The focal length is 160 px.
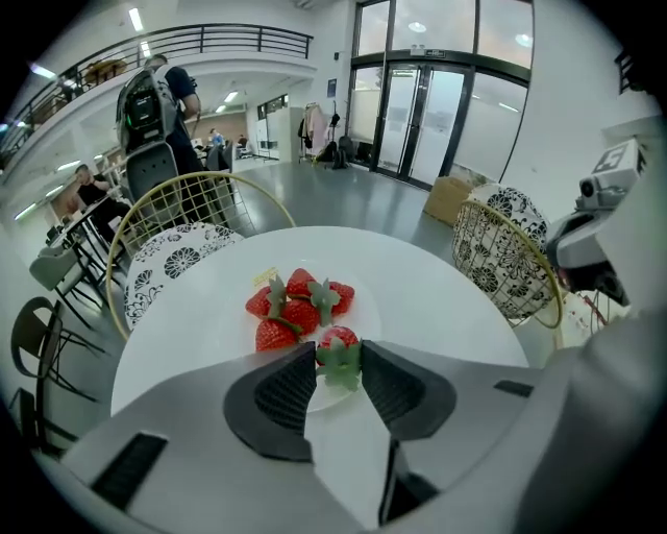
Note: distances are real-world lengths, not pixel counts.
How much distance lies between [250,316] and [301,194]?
2.444 m

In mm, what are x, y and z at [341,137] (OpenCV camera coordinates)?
(110, -3071, 3114)

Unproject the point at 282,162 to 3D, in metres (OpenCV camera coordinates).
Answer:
(-1.523, -2.970, 3.869)

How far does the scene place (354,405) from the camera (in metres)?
0.099

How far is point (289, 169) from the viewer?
325.7 centimetres

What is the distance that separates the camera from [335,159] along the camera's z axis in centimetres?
330.1

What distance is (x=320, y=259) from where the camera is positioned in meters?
0.214

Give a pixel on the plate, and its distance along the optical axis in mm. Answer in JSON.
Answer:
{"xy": [367, 306], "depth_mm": 157}

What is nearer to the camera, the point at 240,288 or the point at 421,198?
the point at 240,288

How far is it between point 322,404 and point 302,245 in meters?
0.197

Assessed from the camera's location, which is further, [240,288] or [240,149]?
[240,149]

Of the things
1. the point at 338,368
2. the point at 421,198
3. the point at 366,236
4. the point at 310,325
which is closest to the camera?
the point at 338,368

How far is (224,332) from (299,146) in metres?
4.945

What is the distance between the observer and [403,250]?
0.796 ft

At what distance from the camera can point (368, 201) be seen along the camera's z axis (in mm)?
2183

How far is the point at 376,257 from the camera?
0.226 meters

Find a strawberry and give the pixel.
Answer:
(339, 341)

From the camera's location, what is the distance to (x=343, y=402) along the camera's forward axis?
0.100 meters

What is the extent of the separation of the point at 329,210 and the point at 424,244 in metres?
1.199
